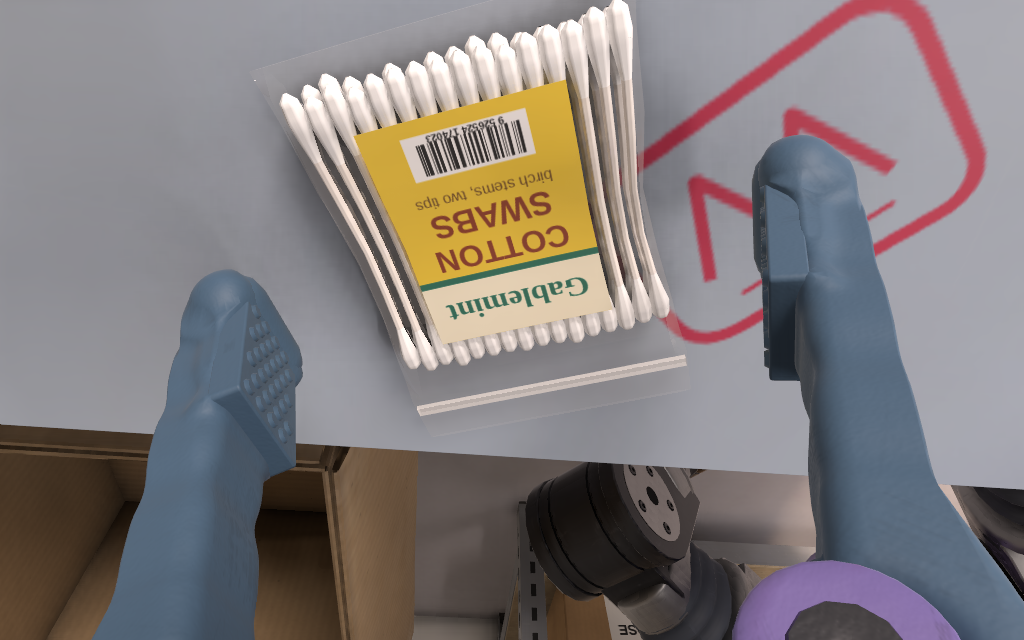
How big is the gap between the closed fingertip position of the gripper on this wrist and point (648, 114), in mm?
45

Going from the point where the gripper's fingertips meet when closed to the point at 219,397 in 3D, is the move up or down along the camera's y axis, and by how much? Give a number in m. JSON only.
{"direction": "down", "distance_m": 0.025}

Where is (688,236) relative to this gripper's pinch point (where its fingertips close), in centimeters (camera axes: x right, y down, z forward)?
(4.5, -0.8, 2.1)

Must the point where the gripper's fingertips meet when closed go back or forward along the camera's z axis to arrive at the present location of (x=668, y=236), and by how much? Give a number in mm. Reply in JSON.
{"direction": "forward", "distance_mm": 21}

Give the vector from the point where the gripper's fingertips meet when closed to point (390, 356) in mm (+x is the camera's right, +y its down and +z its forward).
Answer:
(-33, 22, 44)

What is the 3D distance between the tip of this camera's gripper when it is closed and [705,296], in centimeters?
6.2

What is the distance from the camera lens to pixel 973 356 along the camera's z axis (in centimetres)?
18.1

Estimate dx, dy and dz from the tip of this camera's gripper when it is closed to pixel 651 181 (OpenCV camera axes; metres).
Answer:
(0.034, -0.020, 0.012)

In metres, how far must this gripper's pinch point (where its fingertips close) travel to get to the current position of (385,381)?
0.068

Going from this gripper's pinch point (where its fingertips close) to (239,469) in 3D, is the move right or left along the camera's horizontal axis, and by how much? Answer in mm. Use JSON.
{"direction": "left", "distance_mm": 43}

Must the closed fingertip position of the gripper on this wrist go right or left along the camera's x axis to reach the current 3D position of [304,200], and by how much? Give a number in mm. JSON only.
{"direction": "left", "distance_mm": 48}

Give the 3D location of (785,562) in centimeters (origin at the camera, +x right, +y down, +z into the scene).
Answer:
(46.0, 40.7, 106.5)

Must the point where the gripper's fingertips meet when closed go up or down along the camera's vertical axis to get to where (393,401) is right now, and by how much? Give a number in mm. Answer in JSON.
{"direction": "down", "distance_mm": 37}

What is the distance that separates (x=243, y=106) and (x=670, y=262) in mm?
106

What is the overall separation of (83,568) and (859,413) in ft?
2.235

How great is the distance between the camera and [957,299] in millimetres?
169

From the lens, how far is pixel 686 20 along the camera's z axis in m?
0.126

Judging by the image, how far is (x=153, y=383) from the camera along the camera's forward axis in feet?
0.607

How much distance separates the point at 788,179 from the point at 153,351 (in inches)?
6.55

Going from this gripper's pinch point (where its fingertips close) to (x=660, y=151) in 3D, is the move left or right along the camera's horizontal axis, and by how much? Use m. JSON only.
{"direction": "right", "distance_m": 0.035}
